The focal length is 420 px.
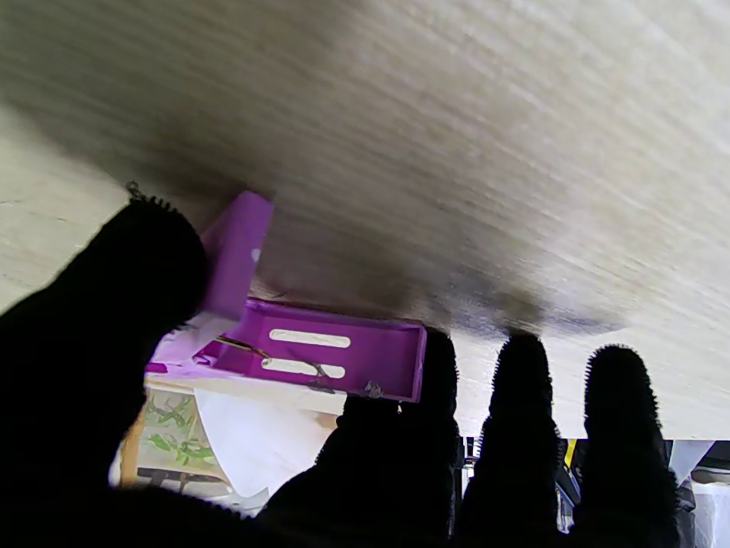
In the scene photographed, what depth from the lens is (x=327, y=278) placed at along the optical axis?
124 millimetres

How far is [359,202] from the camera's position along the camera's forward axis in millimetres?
87

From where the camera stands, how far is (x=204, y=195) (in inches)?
3.60

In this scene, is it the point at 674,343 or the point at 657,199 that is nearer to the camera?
the point at 657,199

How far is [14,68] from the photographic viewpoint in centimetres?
6.5

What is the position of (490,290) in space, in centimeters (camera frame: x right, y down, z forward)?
(3.6, 0.5, 11.8)

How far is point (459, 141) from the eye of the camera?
2.67 inches

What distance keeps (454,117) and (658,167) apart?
0.115 feet

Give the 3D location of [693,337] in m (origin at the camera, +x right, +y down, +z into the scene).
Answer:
(0.106, 0.021, 0.133)

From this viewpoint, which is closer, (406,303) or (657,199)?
(657,199)

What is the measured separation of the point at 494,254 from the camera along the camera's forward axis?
0.099 metres

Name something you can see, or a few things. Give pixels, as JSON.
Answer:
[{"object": "peg", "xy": [315, 349]}]

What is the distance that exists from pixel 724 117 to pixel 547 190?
0.085ft

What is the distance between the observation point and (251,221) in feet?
0.283

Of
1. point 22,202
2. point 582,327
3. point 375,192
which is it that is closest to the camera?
point 375,192

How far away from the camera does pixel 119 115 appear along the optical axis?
72 mm

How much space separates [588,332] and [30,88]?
157mm
